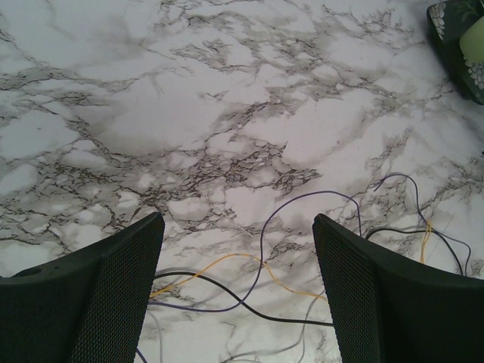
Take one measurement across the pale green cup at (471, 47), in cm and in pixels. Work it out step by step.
Actual span: about 6.0 cm
Edges: (471, 26), (471, 62)
Span in the image = 62 - 26 = 36 px
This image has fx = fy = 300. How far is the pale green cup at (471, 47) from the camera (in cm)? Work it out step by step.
Distance from the camera = focal length * actual span / span in the image = 300 * 6.0 / 36 = 50.0 cm
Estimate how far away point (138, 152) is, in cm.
27.9
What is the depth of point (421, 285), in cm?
6.1
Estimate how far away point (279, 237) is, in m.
0.314
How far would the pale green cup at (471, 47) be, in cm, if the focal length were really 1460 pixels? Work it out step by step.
Distance from the camera = focal length * actual span / span in the image = 1460 * 6.0 / 36 = 243.3 cm
